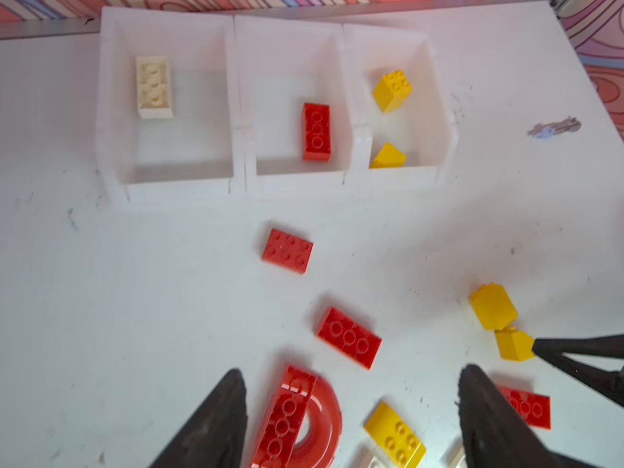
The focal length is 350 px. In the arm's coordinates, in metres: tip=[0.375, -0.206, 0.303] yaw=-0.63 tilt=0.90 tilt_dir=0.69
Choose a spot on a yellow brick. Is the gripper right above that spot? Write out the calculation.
Yellow brick: at (389, 430)
Where the gripper would land: (263, 358)
Error right in the picture ≈ 0.126 m
Error up in the picture ≈ -0.062 m
Picture right, in the arm's axes = (cos(yaw), sin(yaw)) = (cos(-0.63), sin(-0.63)) = (0.808, -0.589)
Picture up, in the arm's axes = (-sin(yaw), cos(yaw)) = (0.589, 0.808)
Move = error right * picture right + error up * picture up = 0.126 * (0.808, -0.589) + (-0.062) * (0.589, 0.808) = (0.065, -0.124) m
New position = tip + move = (0.375, -0.206) + (0.065, -0.124) = (0.440, -0.330) m
Length of the move = sqrt(0.065^2 + (-0.124)^2) = 0.140 m
Lined up (within 0.02 m)? 0.140 >= 0.02, so no
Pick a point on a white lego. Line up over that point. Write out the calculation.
White lego: at (150, 66)
Where the gripper would land: (263, 358)
Error right in the picture ≈ -0.152 m
Error up in the picture ≈ 0.280 m
Picture right, in the arm's axes = (cos(yaw), sin(yaw)) = (cos(-0.63), sin(-0.63)) = (0.808, -0.589)
Picture up, in the arm's axes = (-sin(yaw), cos(yaw)) = (0.589, 0.808)
Move = error right * picture right + error up * picture up = -0.152 * (0.808, -0.589) + 0.280 * (0.589, 0.808) = (0.042, 0.316) m
New position = tip + move = (0.375, -0.206) + (0.042, 0.316) = (0.417, 0.110) m
Length of the move = sqrt(0.042^2 + 0.316^2) = 0.319 m
Lined up before the move (within 0.02 m)? 0.319 >= 0.02, so no
